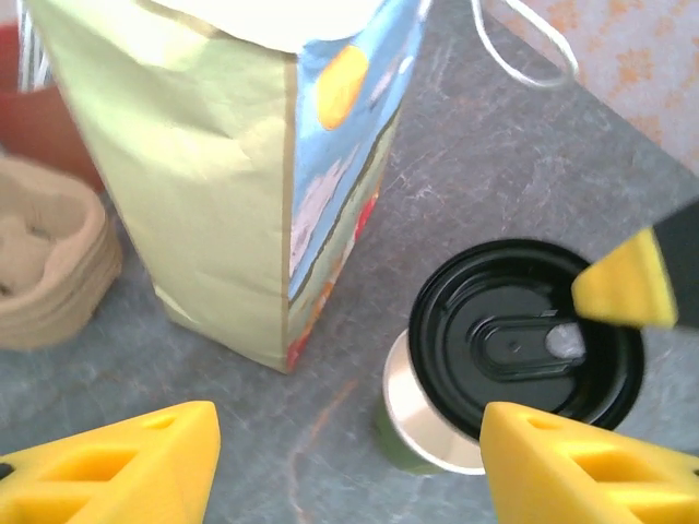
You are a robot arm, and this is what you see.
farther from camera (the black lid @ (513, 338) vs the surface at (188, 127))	the black lid @ (513, 338)
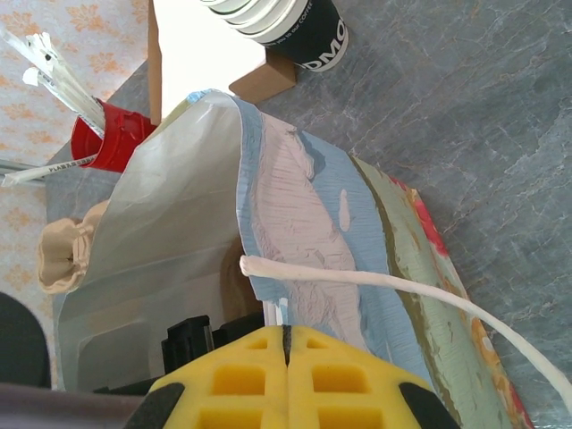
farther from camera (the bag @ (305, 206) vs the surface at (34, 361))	the bag @ (305, 206)
